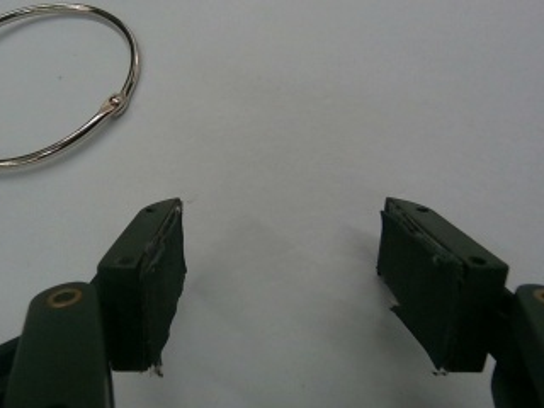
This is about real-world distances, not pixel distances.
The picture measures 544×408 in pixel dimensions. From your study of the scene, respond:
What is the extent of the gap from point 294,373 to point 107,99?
0.116m

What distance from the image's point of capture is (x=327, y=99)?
0.141 meters

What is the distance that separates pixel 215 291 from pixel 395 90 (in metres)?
0.099

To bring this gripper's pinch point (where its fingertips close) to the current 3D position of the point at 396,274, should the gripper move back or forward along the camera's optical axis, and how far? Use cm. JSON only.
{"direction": "back", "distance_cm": 2.6}

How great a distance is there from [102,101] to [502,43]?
0.526 ft

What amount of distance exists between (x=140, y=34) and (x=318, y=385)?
15.4 centimetres

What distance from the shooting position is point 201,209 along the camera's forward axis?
0.122 metres

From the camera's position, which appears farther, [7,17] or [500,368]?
[7,17]

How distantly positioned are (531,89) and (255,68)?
0.103 metres

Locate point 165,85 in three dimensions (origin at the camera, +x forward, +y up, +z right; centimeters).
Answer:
(14.6, 4.7, -4.3)

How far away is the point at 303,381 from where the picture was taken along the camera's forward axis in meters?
0.100

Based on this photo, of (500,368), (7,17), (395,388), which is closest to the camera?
(500,368)

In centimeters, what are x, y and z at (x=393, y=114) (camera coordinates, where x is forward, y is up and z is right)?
(13.7, 3.3, 4.4)

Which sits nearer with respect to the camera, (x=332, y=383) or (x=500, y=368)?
(x=500, y=368)

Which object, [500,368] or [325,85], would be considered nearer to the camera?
[500,368]

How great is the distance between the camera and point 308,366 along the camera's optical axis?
0.333 ft

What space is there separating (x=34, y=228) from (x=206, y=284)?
63mm

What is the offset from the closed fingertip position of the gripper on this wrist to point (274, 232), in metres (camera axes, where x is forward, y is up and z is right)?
(0.005, -0.003, -0.002)

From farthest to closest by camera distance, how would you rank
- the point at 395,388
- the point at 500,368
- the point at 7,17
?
the point at 7,17
the point at 395,388
the point at 500,368

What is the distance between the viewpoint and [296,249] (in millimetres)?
116

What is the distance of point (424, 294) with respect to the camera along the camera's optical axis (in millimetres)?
76

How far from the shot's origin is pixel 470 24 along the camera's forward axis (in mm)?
156

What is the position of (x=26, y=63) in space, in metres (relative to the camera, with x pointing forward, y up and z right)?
(0.153, 0.061, -0.107)

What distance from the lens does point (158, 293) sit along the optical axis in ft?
0.233

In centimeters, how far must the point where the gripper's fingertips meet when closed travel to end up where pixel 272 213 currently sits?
0.9

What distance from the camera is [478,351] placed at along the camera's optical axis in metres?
0.069

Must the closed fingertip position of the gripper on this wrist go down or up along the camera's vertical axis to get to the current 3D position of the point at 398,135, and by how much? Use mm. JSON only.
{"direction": "up", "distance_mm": 31}
